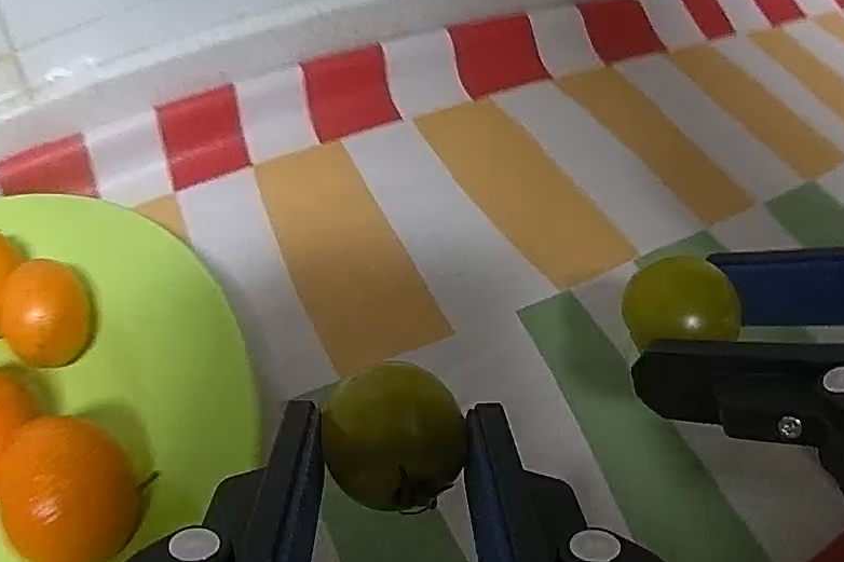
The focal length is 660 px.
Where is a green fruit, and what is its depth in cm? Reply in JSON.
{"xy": [394, 434], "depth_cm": 11.3}
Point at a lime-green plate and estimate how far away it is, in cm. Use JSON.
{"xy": [143, 264], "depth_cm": 20.1}
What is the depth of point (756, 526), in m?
0.15
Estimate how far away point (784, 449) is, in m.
0.16
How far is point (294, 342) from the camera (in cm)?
20.0
